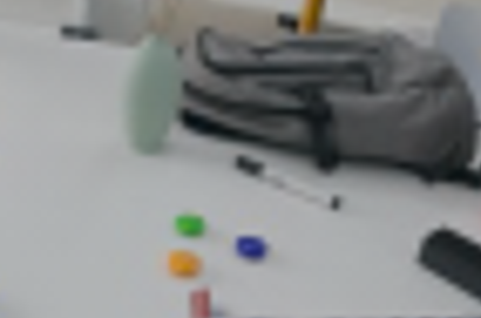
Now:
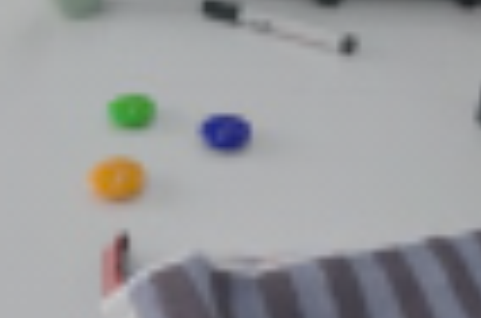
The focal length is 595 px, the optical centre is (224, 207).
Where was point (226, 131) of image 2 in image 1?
[252, 246]
